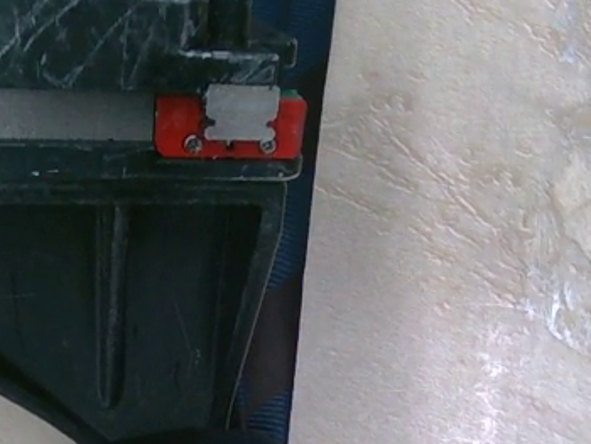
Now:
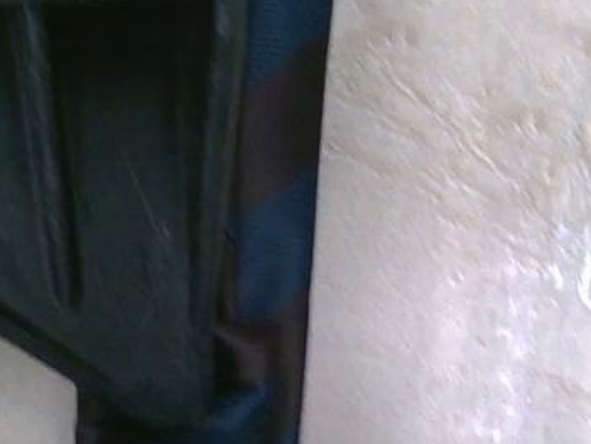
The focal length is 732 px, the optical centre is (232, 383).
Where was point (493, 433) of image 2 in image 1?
[472, 441]
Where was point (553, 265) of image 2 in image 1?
[525, 299]
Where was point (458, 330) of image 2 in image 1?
[443, 351]
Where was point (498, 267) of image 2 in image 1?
[479, 299]
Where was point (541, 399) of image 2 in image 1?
[513, 413]
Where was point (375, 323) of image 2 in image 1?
[372, 342]
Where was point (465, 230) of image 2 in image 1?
[450, 266]
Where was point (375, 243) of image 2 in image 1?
[373, 275]
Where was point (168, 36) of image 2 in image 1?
moved
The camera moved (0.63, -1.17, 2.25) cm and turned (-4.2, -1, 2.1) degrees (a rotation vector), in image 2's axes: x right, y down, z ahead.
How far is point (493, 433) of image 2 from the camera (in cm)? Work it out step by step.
Same point in image 1: (472, 441)
Lens distortion: small
With the camera's turn undone = (472, 441) rotated by (4.2, 1, -2.1) degrees = (487, 378)
Shift in y = 378 - 433 = -55 px
Pixels from centre = 378 - 383 = -5 px
Depth = (focal length * move down - pixels from centre * move ahead) / shift = (732 * (-1.17) - (-5) * 2.25) / (-55) = (-856.44 - (-11.25)) / (-55) = -845.19 / (-55) = 15.4 cm
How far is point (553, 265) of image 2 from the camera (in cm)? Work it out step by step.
Same point in image 1: (525, 299)
Lens distortion: small
With the camera's turn undone = (525, 299) rotated by (4.2, 1, -2.1) degrees = (539, 232)
Shift in y = 232 - 265 = -33 px
Pixels from centre = 232 - 383 = -151 px
Depth = (focal length * move down - pixels from centre * move ahead) / shift = (732 * (-1.17) - (-151) * 2.25) / (-33) = (-856.44 - (-339.75)) / (-33) = -516.69 / (-33) = 15.7 cm
